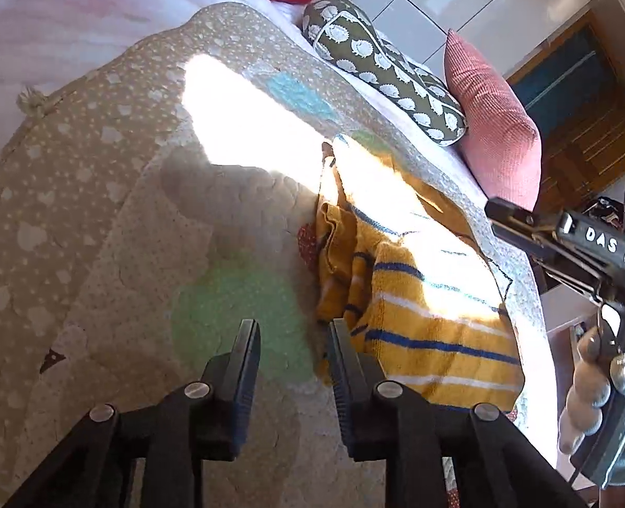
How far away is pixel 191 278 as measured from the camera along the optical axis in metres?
0.174

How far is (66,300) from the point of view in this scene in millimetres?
119

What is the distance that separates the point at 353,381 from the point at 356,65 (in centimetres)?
53.8

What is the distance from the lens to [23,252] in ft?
0.362

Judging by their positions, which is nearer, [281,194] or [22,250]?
[22,250]

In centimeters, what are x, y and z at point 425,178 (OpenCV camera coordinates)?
(17.0, -11.1, 44.8)

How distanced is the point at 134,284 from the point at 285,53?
370mm

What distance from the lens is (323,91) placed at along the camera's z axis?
385mm

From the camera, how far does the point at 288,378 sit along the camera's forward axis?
181mm

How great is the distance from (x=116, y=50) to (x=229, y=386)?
28.8 cm

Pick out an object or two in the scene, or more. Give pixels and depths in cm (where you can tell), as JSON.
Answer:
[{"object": "wooden door", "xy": [584, 101]}, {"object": "beige quilt", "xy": [35, 258], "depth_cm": 11.4}]

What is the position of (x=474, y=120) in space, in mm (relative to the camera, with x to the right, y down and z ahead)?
(335, -268, 557)

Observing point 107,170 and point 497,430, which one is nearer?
point 497,430

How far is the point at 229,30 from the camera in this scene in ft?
1.059

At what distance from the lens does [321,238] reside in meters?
0.251

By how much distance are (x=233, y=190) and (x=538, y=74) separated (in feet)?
10.290

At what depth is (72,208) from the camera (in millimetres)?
141

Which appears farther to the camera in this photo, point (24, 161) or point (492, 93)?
point (492, 93)
